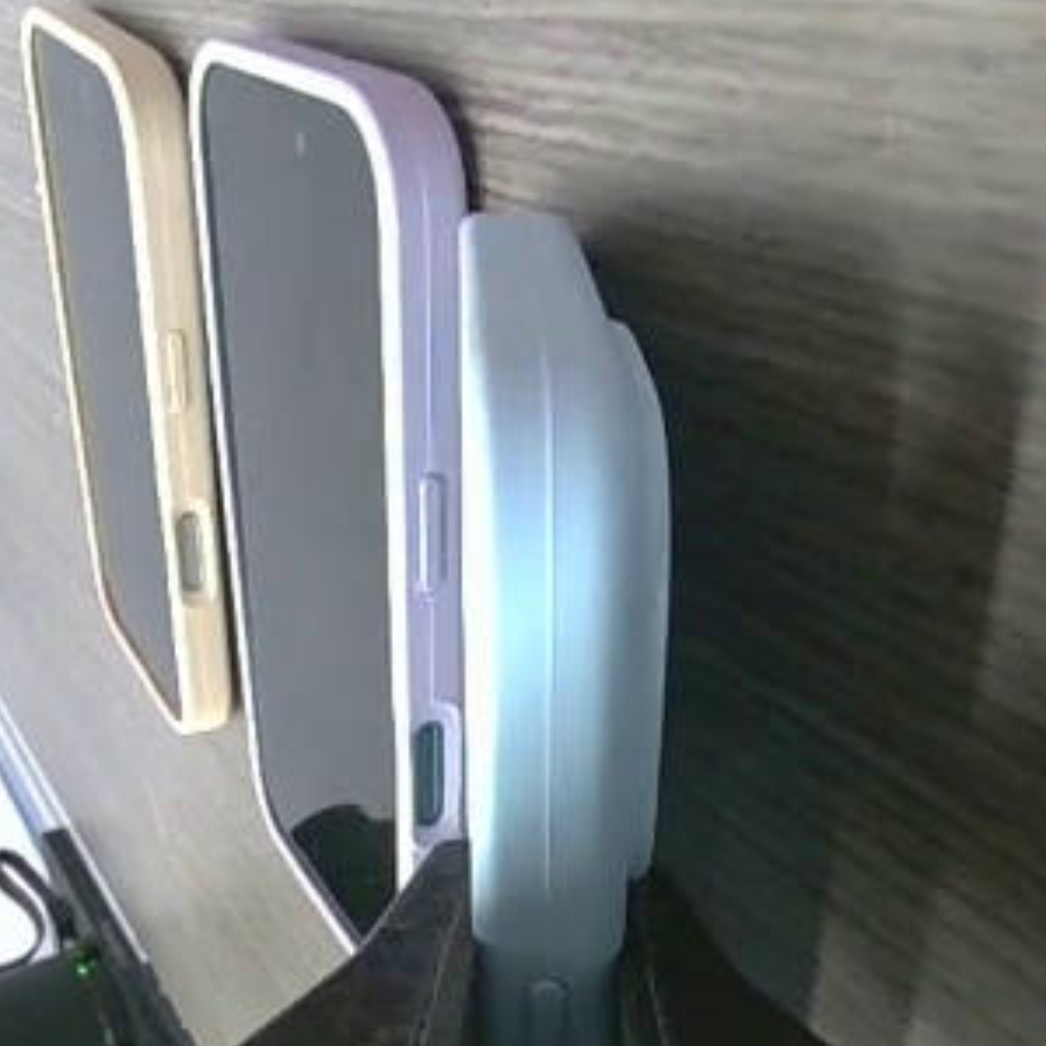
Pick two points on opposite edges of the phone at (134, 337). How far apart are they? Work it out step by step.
Actual size: about 15.0 cm
Edge pixels: (93, 15), (185, 729)
Size in pixels = sqrt((185 - 93)^2 + (729 - 15)^2) = 720 px
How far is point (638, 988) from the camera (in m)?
0.10
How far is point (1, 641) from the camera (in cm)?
63.4
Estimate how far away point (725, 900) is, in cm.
16.6
